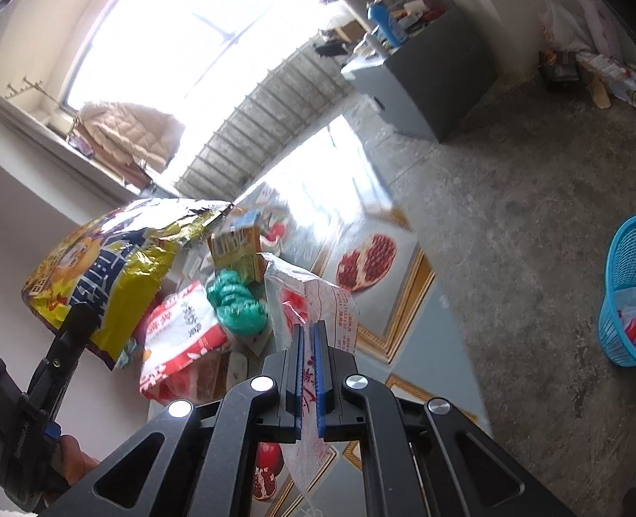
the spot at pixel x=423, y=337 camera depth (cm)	16.1
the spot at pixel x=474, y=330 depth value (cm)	54.7
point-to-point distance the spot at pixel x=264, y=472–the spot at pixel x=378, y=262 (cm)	20.9
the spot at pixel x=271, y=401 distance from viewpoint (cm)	7.3
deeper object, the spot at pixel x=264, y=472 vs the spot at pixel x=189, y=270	spot at pixel x=189, y=270
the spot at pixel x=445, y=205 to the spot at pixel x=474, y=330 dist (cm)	42.1
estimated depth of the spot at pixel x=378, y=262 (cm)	22.1
